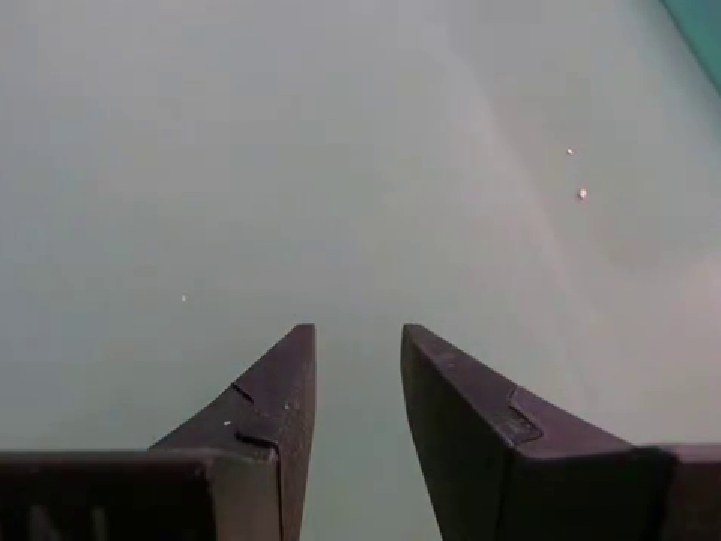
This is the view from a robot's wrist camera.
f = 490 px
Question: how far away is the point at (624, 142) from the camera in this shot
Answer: Close to 19.0 cm.

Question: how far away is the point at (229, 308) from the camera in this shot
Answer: Close to 13.6 cm.

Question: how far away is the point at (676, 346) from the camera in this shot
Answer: Close to 16.8 cm.

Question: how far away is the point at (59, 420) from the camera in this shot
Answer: Close to 11.8 cm.

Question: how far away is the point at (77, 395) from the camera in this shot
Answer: Close to 12.0 cm.

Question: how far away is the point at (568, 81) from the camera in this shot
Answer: Close to 19.3 cm.

